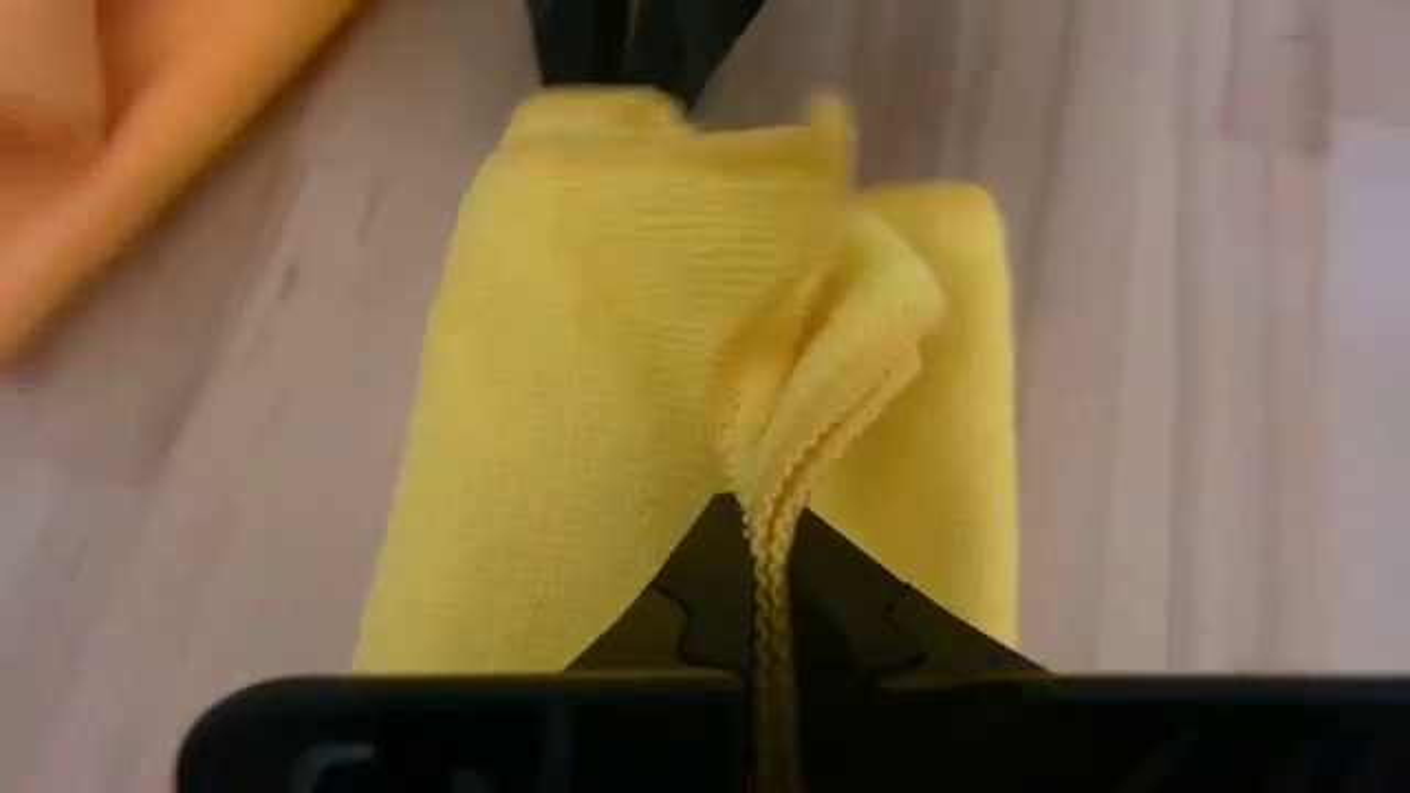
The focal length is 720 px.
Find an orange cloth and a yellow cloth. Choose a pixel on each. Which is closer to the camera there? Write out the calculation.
Orange cloth: at (139, 78), depth ≈ 14.1 cm
Yellow cloth: at (717, 329), depth ≈ 11.2 cm
Depths: 11.2 < 14.1
Answer: yellow cloth
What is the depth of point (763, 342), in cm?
11.3
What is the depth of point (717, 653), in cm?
6.1
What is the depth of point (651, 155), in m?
0.118
